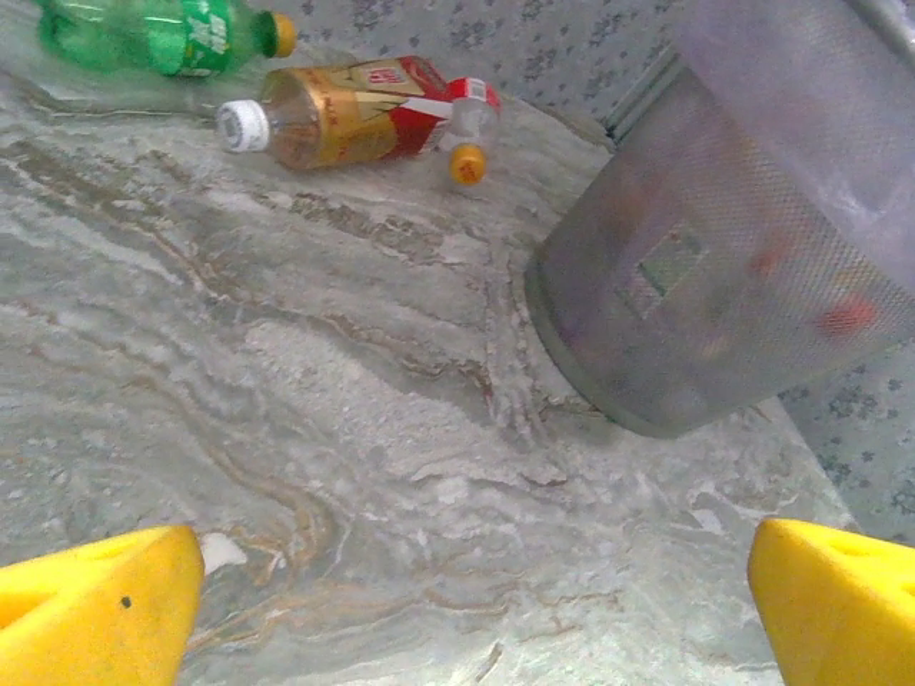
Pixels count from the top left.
Q1. Would sliding the small bottle at (473, 127) rightward in the image start closing the horizontal gap to the green bottle at (137, 35)?
A1. no

Q2. With x increasing to the right across the image, is the x-coordinate of the green bottle at (137, 35) greater than that of the amber bottle at (343, 112)?
A2. no

